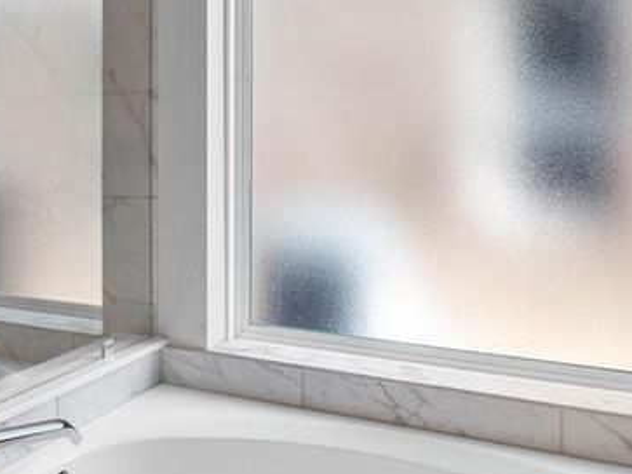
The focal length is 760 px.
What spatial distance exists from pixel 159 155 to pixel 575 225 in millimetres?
1069

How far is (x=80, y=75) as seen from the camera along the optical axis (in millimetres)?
1927

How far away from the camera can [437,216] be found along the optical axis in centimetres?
192

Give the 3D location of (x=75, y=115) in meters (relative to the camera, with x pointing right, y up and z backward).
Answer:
(-0.64, 0.32, -1.93)

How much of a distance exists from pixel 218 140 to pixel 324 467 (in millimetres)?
878

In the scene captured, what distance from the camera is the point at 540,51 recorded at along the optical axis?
179 centimetres

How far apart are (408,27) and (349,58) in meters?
0.17

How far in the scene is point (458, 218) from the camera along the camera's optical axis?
1905mm

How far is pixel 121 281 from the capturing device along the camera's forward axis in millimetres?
2089

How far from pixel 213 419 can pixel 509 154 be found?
0.94 m

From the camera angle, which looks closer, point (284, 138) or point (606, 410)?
point (606, 410)

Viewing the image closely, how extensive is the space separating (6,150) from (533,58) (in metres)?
1.26

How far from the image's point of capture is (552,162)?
5.92 feet

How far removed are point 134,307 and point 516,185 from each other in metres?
1.06

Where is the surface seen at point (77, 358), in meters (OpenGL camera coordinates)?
(-0.60, -0.30, -1.89)

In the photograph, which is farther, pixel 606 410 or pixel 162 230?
pixel 162 230

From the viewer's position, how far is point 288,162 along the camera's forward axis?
2066 mm

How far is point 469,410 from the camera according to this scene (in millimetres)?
1804

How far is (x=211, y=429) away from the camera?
1808 mm

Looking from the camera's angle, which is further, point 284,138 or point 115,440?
point 284,138

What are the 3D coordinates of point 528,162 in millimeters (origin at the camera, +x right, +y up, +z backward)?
(488, 179, -1827)
